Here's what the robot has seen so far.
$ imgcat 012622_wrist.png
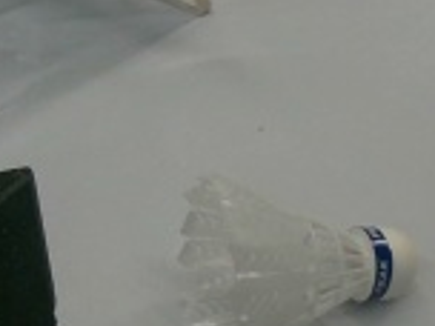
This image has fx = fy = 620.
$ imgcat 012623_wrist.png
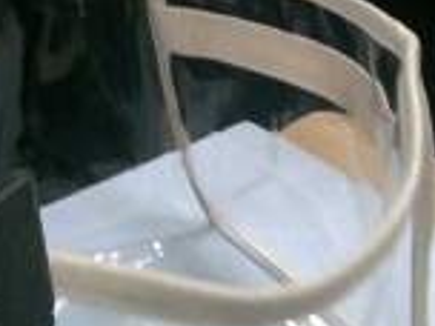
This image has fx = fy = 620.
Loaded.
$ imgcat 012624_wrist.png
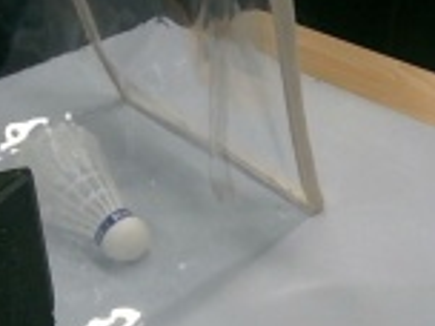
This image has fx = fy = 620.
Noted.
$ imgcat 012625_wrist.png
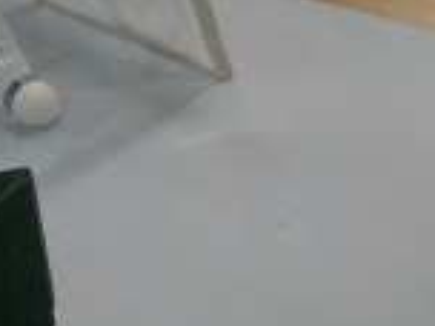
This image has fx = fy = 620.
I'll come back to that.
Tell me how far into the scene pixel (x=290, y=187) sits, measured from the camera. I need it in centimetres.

30.0cm

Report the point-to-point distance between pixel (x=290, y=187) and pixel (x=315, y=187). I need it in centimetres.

1.2cm

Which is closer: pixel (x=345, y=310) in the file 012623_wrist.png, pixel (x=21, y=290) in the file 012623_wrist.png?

pixel (x=21, y=290) in the file 012623_wrist.png

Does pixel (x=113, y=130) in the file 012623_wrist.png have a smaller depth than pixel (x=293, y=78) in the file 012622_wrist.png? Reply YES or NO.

NO

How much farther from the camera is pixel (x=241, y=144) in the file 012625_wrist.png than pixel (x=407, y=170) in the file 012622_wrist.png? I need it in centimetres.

6.2cm

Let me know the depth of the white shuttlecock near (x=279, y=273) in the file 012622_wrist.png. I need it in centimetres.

18.7cm

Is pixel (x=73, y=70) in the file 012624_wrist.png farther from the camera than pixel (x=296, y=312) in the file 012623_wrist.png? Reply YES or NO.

YES

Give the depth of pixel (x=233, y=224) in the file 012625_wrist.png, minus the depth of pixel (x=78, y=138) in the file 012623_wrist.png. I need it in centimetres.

-17.6cm

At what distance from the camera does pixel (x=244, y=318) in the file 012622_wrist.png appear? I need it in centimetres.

19.1cm

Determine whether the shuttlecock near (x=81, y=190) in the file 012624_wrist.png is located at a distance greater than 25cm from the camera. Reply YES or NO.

YES

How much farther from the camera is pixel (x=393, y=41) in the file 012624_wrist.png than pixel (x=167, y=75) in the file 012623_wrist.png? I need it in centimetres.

108.7cm

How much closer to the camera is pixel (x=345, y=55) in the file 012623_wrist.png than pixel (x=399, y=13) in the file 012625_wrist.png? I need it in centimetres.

18.5cm

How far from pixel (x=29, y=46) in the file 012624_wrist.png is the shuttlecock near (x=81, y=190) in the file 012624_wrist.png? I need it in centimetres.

19.9cm

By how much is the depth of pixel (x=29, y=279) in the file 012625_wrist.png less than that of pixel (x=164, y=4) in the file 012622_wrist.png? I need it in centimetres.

33.6cm

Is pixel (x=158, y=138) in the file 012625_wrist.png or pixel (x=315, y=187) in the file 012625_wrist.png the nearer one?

pixel (x=315, y=187) in the file 012625_wrist.png

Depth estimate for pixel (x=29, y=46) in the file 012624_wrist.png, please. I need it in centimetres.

50.8cm

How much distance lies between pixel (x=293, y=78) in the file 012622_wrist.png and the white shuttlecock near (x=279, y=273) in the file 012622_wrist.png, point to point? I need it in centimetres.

17.4cm

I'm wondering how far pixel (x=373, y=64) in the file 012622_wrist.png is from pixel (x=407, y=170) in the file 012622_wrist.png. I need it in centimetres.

9.5cm

